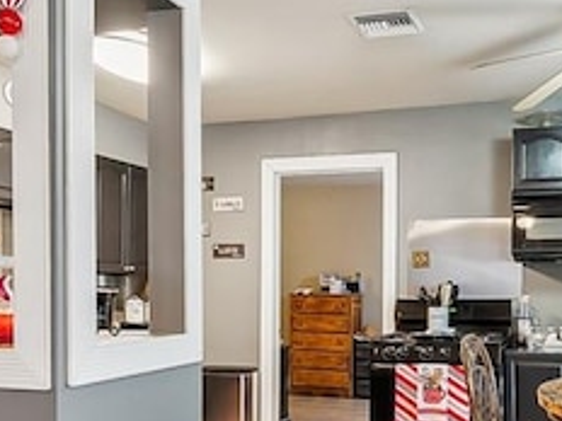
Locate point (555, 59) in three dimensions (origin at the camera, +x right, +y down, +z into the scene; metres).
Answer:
(1.50, -0.81, 3.93)

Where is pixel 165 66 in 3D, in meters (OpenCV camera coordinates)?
(-0.34, -0.42, 2.32)

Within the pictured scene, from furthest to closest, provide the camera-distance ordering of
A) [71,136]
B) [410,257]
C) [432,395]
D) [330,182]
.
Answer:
1. [330,182]
2. [410,257]
3. [432,395]
4. [71,136]

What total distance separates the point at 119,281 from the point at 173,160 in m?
3.13

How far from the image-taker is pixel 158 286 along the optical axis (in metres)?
2.27

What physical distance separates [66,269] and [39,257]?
6cm

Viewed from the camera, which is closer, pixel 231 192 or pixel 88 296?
pixel 88 296

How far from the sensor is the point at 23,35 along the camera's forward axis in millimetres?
1844

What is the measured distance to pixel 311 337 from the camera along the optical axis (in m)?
8.29

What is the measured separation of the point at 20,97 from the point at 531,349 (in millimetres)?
3187

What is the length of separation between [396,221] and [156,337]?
311 cm

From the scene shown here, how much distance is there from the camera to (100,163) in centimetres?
467

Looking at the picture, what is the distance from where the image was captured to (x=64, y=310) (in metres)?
1.75

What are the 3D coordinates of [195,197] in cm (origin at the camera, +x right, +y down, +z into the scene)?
(-26, -3, 233)

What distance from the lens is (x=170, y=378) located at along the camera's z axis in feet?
7.08

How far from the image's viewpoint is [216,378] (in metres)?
5.01

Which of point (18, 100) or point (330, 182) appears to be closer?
point (18, 100)

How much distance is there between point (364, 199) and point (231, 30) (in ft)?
18.3

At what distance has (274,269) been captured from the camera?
5.35m

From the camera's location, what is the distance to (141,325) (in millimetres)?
3216

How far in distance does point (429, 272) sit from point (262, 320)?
1.29 m

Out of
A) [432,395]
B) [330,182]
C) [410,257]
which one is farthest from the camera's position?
[330,182]

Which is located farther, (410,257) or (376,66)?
(410,257)
